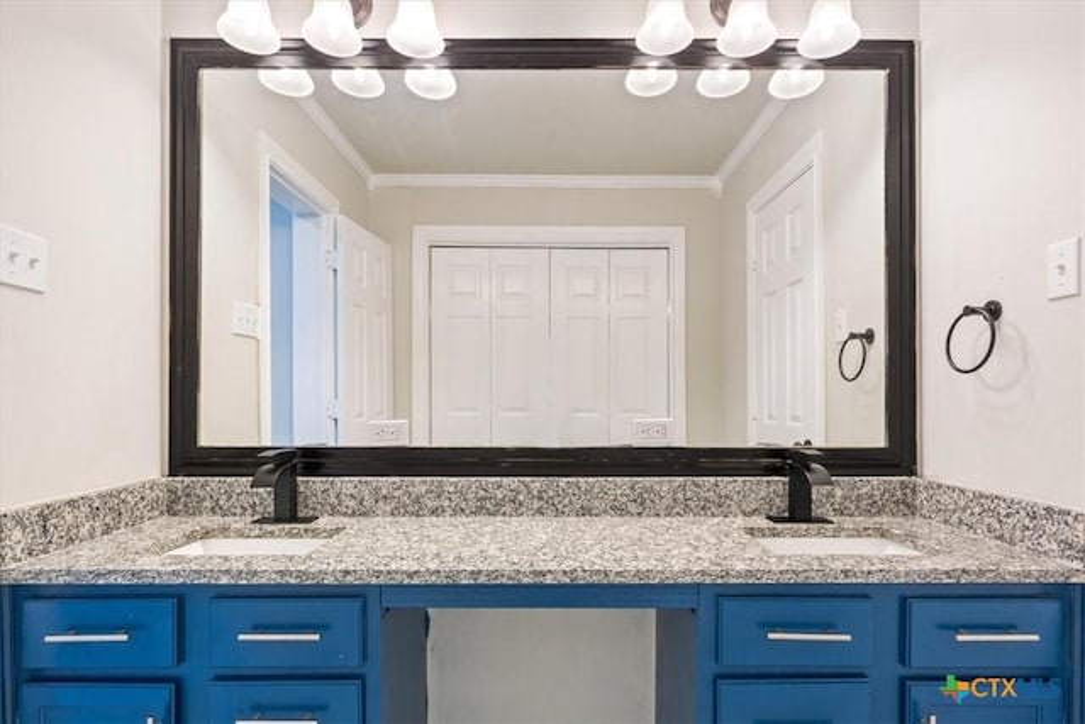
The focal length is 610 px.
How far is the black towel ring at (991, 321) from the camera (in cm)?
141.2
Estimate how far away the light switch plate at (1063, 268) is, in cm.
122.2
